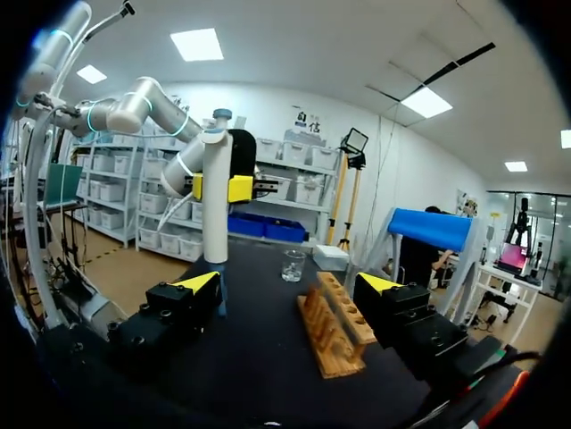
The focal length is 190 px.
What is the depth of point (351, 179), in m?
2.60
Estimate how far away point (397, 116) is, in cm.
244.5
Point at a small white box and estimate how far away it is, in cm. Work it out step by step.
Pixel: (324, 156)
Edge pixels: (312, 156), (336, 160)
Size in the image = sqrt((336 - 312)^2 + (160 - 156)^2) = 24 px
Physical size ≈ 27.4 cm
Distance = focal length * physical size / size in the image = 190 * 27.4 / 24 = 216.9 cm
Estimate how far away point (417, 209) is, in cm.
280.3
